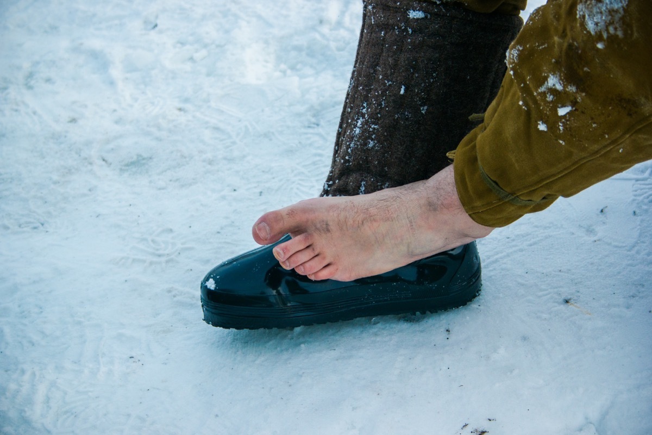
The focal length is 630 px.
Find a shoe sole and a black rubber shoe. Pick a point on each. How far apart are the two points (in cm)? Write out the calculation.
Shoe sole: pixel (338, 308), depth ≈ 68.0 cm
Black rubber shoe: pixel (332, 298), depth ≈ 67.7 cm
Gap across the image ≈ 1.3 cm
Depth gap = 68.0 - 67.7 = 0.3 cm
Straight-line distance = √(gap across the image² + depth gap²) = √(1.3² + 0.3²) = 1.3 cm
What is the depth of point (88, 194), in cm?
92.1
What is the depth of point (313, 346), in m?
0.678
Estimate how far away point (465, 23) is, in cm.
64.8
